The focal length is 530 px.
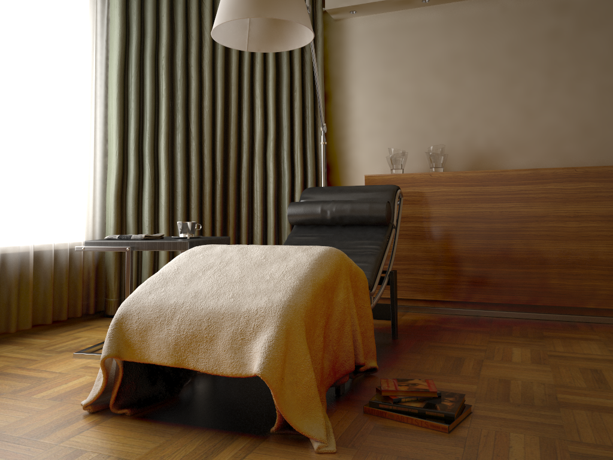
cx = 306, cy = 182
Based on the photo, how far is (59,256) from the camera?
120 inches

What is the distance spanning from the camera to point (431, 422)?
154cm

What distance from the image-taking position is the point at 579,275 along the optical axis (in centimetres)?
306

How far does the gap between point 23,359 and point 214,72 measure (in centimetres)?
214

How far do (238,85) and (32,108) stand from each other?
140 centimetres

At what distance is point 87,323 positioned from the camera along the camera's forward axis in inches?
123

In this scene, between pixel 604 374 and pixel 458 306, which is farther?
pixel 458 306

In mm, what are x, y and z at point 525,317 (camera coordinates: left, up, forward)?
(-1311, -808, 3159)

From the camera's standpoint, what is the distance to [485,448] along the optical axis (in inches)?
55.5

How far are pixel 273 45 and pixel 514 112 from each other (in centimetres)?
195

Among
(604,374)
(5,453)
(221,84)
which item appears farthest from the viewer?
(221,84)

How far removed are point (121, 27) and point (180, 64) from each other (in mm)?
428

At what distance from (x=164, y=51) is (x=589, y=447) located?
3095 mm

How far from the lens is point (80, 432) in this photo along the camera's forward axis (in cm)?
153

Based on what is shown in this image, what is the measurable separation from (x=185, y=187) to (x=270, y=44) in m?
1.32

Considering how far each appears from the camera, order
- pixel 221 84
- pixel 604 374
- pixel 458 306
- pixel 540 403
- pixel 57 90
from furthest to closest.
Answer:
pixel 221 84 > pixel 458 306 > pixel 57 90 > pixel 604 374 > pixel 540 403

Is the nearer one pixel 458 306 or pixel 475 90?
pixel 458 306

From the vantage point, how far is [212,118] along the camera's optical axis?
3.69m

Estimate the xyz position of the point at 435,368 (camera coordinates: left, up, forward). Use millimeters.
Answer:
(-524, -756, 2147)

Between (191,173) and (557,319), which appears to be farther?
(191,173)

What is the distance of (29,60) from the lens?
288 centimetres

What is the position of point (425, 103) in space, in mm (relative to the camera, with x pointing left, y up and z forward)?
(-877, 576, 3881)

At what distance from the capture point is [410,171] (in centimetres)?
389
